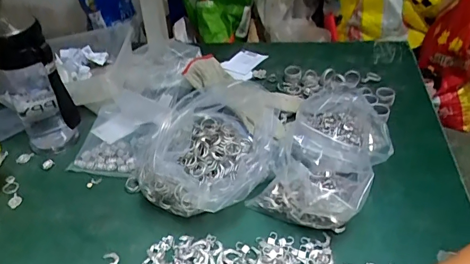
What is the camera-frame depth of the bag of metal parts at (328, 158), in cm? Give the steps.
Edges: (361, 92), (288, 222)
Actual size across the line of sight ≈ 17.9 cm
Size in the image = √((361 - 288)² + (222 - 92)²) = 149 px
Focal length ≈ 420 px
Distance from the camera = focal length · actual size / size in the image = 420 · 17.9 / 149 = 50.5 cm
